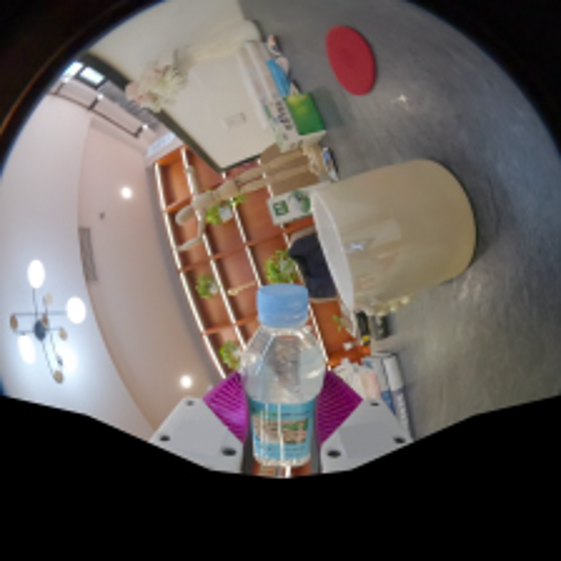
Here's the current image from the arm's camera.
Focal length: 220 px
| more remote of the large cream cylindrical container at 394,221 and the spot at 189,251 | The spot at 189,251. |
| the spot at 136,331 distance to camera | 1656 millimetres. |
| the spot at 161,214 distance to camera | 2401 millimetres. |
| direct distance the spot at 111,379–the large cream cylindrical container at 394,221 | 1868 millimetres. |
| straight-line distance the spot at 462,314 to the spot at 161,214 | 2954 millimetres. |
| depth to the spot at 394,156 | 146 millimetres. |
